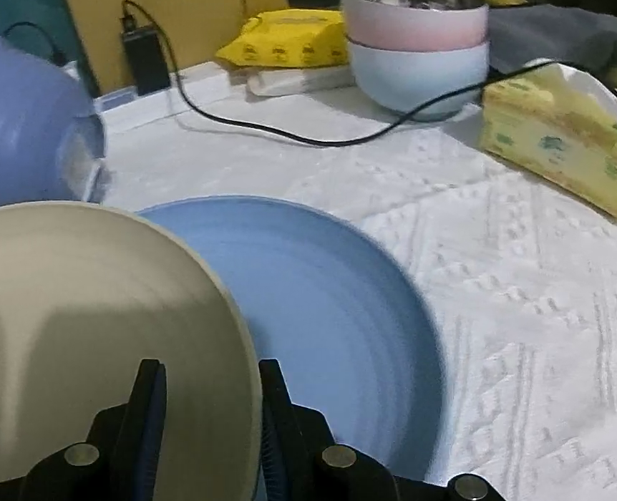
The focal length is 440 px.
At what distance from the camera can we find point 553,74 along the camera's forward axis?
234 millimetres

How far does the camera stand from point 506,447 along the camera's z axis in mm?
143

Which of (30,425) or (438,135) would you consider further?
(438,135)

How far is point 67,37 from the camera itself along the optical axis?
1.355 feet

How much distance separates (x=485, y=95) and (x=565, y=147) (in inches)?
2.55

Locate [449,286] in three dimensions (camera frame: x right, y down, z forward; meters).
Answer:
(0.070, 0.017, 0.208)

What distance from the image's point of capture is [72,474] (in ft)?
0.20

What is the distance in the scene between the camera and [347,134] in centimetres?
33.8

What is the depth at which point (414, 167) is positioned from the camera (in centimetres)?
29.1

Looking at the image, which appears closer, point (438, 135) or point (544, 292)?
point (544, 292)

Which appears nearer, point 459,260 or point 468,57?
point 459,260

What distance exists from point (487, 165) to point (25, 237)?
0.28 meters

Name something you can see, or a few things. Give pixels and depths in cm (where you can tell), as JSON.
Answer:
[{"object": "counter", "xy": [570, 304], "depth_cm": 18.9}, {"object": "tissue box", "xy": [570, 145], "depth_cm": 23.1}, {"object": "blue plate", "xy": [326, 304], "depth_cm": 19.3}, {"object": "black cable", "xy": [284, 133]}]

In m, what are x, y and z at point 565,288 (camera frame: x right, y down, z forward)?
(0.133, 0.018, 0.197)

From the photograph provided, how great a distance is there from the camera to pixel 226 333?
12.3cm

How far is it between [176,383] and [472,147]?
0.27 metres

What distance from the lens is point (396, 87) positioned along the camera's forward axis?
309 millimetres

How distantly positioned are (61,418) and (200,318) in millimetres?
59
